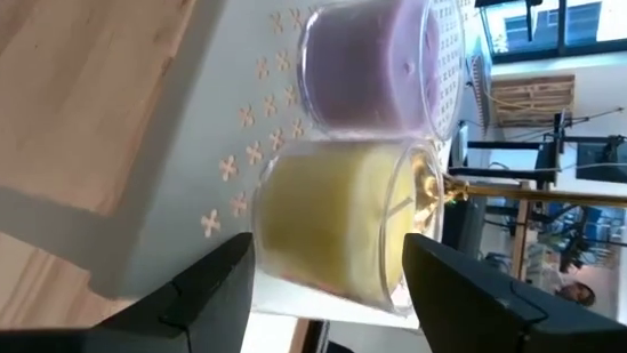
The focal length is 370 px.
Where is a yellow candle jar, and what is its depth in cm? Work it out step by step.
Pixel: (351, 193)
Opposite edges: (328, 292), (366, 141)
Size in the image = sqrt((366 - 328)**2 + (292 - 141)**2) = 156 px
Physical size ~ 4.3 cm
Depth = focal length * physical size / size in the image = 370 * 4.3 / 156 = 10.2 cm
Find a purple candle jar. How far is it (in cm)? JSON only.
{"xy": [380, 63], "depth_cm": 11.5}
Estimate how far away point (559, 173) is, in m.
3.036
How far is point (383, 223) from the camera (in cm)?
9.3
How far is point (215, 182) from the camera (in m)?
0.101
